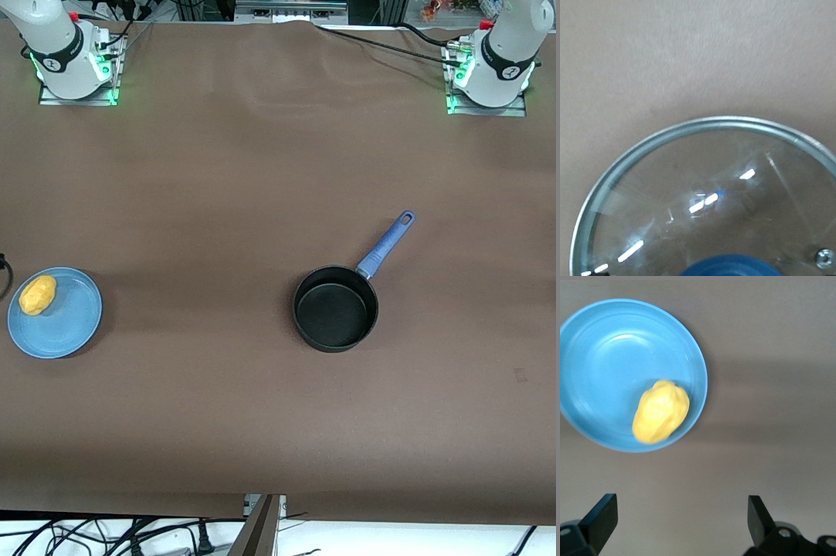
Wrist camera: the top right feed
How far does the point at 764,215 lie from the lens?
19.5 cm

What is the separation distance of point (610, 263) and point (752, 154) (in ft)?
0.323

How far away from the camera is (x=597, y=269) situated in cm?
20.7

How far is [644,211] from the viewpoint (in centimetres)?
20.0

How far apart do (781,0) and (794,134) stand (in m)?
0.069

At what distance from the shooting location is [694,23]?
188 mm

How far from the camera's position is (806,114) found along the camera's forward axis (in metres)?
0.188

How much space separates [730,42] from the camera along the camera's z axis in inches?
7.38

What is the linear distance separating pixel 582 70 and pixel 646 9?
45 mm

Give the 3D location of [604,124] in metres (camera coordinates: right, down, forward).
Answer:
(-0.048, -0.007, 0.198)

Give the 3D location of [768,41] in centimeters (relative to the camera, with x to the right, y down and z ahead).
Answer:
(3.7, -5.0, 18.6)

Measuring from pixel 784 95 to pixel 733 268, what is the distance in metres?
0.090

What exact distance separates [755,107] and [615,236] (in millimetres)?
103

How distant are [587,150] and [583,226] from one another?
4.1 cm

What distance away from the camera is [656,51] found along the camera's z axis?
0.191 metres

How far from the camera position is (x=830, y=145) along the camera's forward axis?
0.190 meters

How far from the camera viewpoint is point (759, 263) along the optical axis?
15.6cm

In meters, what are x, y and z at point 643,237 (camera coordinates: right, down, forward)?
(-0.029, 0.055, 0.202)
